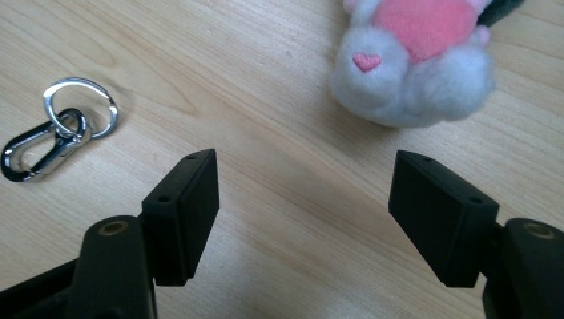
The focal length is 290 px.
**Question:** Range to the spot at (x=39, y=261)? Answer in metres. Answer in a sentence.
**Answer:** The range from the camera to the spot at (x=39, y=261) is 0.141 metres.

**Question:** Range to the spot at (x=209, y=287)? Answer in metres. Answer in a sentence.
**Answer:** The range from the camera to the spot at (x=209, y=287) is 0.139 metres.

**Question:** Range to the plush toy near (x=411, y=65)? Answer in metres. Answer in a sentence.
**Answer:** The range from the camera to the plush toy near (x=411, y=65) is 0.094 metres.

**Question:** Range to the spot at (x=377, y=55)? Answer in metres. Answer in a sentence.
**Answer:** The range from the camera to the spot at (x=377, y=55) is 0.091 metres.

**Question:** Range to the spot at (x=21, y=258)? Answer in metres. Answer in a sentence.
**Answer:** The range from the camera to the spot at (x=21, y=258) is 0.141 metres.

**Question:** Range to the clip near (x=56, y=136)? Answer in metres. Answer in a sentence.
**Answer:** The range from the camera to the clip near (x=56, y=136) is 0.135 metres.

